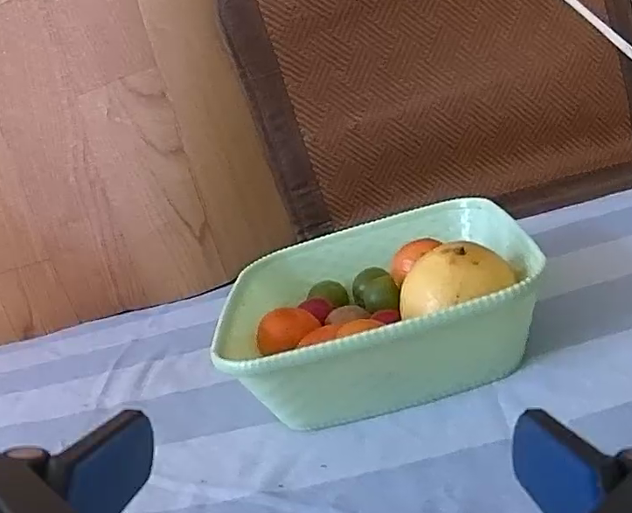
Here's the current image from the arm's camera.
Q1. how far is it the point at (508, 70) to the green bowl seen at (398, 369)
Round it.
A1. 37 cm

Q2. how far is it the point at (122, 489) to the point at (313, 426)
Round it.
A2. 21 cm

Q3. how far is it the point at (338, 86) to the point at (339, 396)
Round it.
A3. 34 cm

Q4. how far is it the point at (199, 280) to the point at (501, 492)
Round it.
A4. 43 cm

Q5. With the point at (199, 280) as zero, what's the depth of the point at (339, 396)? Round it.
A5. -31 cm

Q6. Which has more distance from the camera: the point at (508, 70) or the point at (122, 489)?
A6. the point at (508, 70)

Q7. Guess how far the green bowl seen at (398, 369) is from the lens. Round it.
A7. 29 cm

